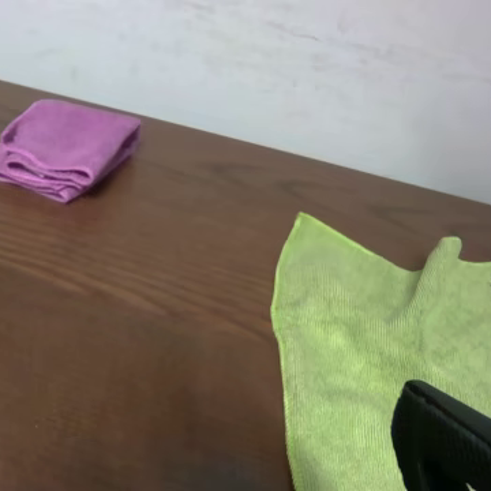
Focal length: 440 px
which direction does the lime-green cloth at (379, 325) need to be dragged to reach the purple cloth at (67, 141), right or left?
Left
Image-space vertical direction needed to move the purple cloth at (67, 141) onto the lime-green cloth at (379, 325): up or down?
Down
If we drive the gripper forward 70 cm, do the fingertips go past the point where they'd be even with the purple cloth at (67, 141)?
Yes
